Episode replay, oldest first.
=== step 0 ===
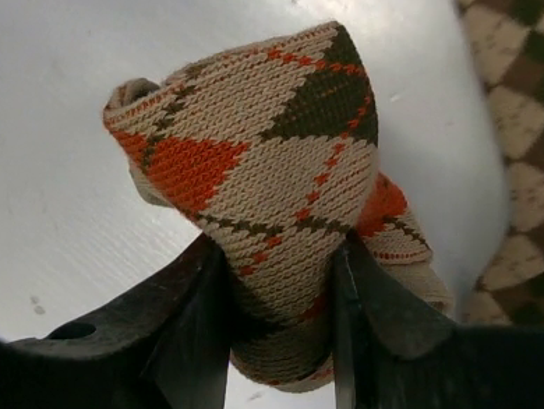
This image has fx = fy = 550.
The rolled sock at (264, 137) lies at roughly 11 centimeters from the camera.
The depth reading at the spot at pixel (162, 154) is 11 centimeters.
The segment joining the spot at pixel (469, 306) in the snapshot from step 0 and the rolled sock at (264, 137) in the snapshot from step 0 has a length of 14 centimeters.
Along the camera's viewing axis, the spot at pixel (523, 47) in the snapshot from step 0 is 19 centimeters out.
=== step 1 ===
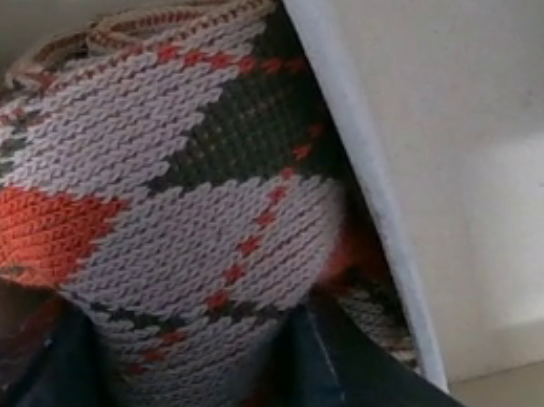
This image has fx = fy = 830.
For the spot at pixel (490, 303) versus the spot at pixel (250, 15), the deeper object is the spot at pixel (490, 303).
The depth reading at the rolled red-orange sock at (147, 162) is 11 centimeters.
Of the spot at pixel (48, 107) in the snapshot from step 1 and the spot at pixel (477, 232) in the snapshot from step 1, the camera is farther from the spot at pixel (477, 232) in the snapshot from step 1.
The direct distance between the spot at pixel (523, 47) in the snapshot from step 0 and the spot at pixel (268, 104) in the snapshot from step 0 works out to 13 centimeters.
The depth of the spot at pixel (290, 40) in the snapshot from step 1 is 11 centimeters.
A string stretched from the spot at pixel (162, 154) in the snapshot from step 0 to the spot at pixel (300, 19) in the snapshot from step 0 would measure 13 centimeters.
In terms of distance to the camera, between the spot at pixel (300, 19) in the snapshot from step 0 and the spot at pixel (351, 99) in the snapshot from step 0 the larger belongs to the spot at pixel (300, 19) in the snapshot from step 0.
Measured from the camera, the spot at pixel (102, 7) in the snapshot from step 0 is 23 centimeters away.
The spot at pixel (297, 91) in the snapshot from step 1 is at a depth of 11 centimeters.
